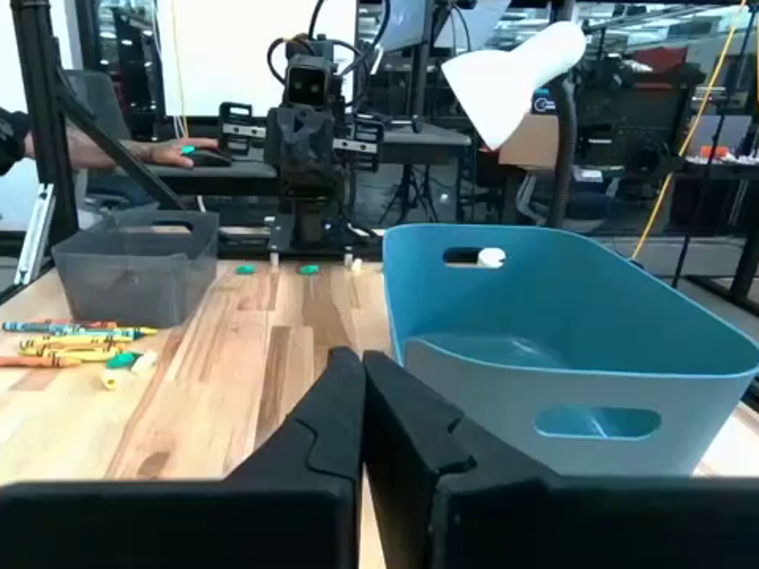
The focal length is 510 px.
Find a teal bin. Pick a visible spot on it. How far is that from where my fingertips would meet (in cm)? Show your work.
Where the fingertips would meet: at (366, 372), depth ≈ 10.9 cm
Teal bin: at (577, 356), depth ≈ 44.8 cm
Ahead = object depth − fingertip depth = 44.8 − 10.9 = 33.9 cm
Right of the fingertips ≈ 21.9 cm
Down from the fingertips ≈ 4.4 cm
Total distance = √(ahead² + right² + down²) = √(33.9² + 21.9² + 4.4²) = 40.6 cm
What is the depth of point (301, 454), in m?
0.063
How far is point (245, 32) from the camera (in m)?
3.030
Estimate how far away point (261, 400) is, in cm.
42.2
